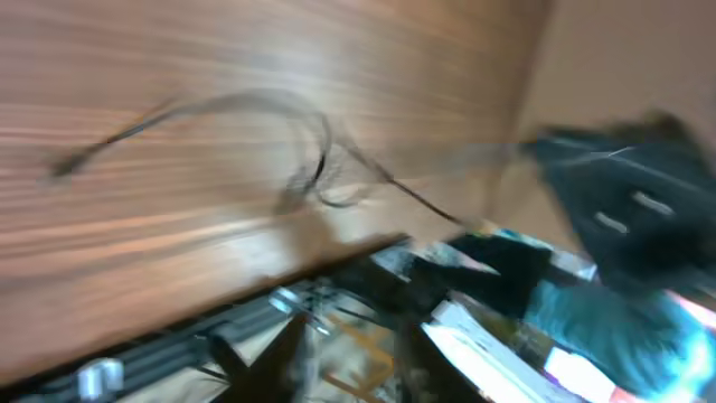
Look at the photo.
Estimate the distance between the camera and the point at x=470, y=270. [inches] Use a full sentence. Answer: Seen from the camera, the point at x=470, y=270 lies at a depth of 19.1 inches.
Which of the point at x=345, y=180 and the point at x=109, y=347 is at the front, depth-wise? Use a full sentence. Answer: Of the point at x=345, y=180 and the point at x=109, y=347, nearest the camera position is the point at x=109, y=347.
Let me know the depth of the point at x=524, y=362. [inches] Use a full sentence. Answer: Looking through the camera, the point at x=524, y=362 is about 17.2 inches away.
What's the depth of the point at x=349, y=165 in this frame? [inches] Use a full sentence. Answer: The point at x=349, y=165 is at a depth of 19.9 inches.
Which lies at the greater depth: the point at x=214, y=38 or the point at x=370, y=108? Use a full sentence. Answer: When the point at x=214, y=38 and the point at x=370, y=108 are compared by camera distance, the farther is the point at x=370, y=108.
